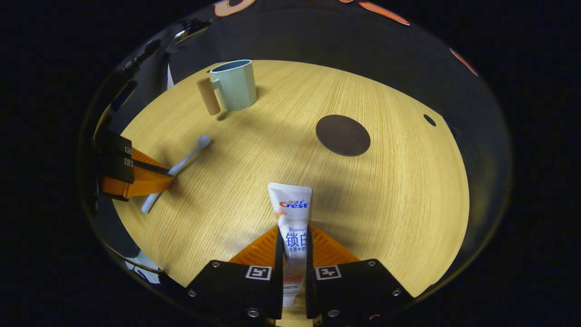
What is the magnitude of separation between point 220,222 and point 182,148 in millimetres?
177

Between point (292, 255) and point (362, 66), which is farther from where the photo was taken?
point (362, 66)

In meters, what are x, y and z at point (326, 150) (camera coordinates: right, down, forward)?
(0.050, -0.028, 0.206)

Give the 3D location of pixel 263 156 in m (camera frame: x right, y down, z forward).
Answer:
(-0.041, -0.019, 0.202)

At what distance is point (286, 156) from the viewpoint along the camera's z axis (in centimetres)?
20.1

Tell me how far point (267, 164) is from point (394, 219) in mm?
200

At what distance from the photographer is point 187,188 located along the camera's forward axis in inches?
6.88

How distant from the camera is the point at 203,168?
191 millimetres

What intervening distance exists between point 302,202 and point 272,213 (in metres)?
0.05

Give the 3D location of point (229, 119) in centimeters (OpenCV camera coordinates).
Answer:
(-11.9, -10.3, 24.1)

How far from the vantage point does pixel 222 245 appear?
140mm

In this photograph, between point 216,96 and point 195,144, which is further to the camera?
point 216,96

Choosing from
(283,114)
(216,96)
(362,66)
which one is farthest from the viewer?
(362,66)

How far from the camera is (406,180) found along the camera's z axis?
0.591 ft

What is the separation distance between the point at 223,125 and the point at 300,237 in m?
0.24

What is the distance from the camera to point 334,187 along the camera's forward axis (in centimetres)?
17.8

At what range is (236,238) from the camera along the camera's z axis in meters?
0.15

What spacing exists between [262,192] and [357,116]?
23.4 centimetres

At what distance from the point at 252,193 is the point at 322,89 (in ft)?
0.97

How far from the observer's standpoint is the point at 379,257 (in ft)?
0.42

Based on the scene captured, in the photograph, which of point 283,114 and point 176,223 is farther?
point 283,114

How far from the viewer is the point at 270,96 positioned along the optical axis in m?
0.27

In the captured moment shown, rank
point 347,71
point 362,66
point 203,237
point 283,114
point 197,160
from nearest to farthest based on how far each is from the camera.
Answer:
point 203,237 < point 197,160 < point 283,114 < point 362,66 < point 347,71
